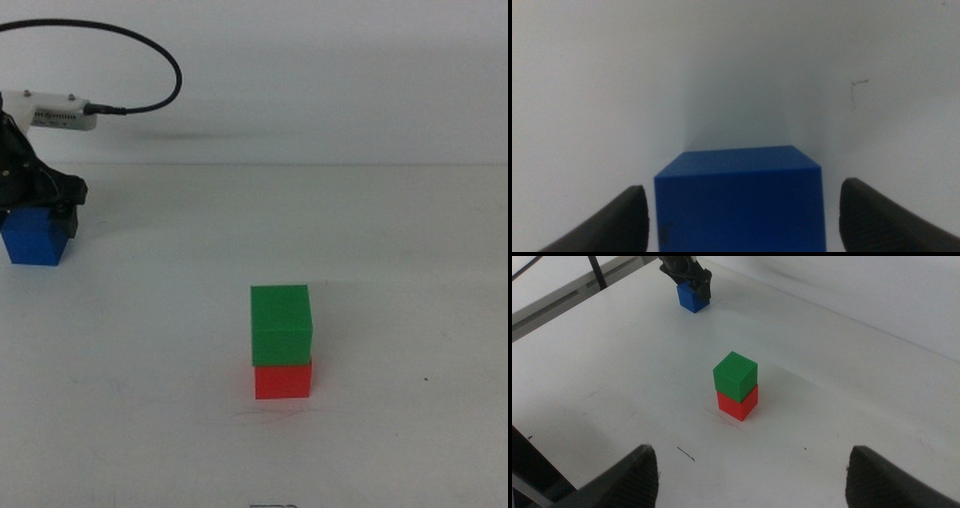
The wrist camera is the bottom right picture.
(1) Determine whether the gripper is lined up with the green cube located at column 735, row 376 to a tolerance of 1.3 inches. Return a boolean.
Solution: False
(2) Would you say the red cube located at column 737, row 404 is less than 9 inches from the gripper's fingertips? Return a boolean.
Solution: False
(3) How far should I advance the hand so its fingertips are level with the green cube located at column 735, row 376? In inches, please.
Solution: 13.7
